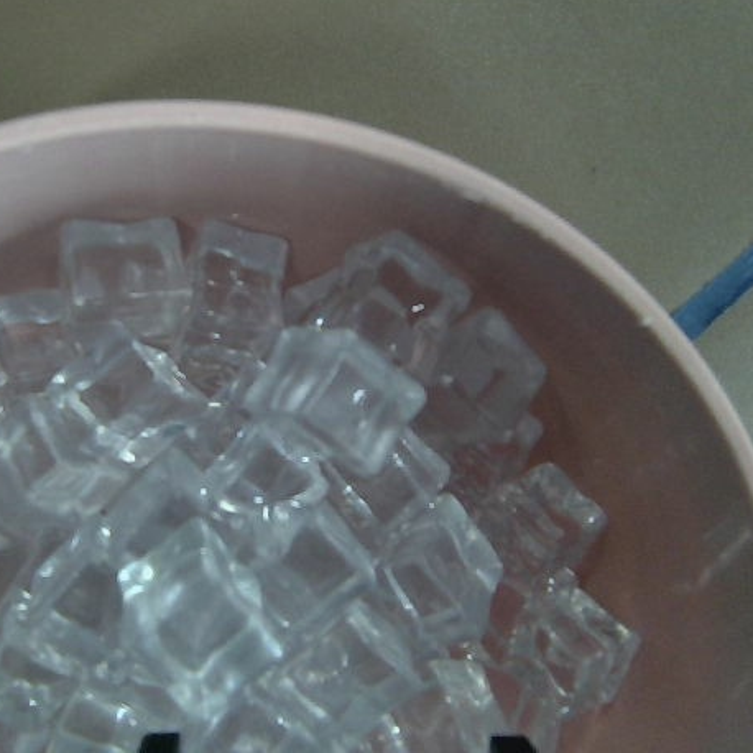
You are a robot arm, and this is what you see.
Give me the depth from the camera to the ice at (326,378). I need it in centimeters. about 13.7 centimeters
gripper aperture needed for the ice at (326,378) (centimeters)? about 2.0 centimeters
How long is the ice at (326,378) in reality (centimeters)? about 2.9 centimeters
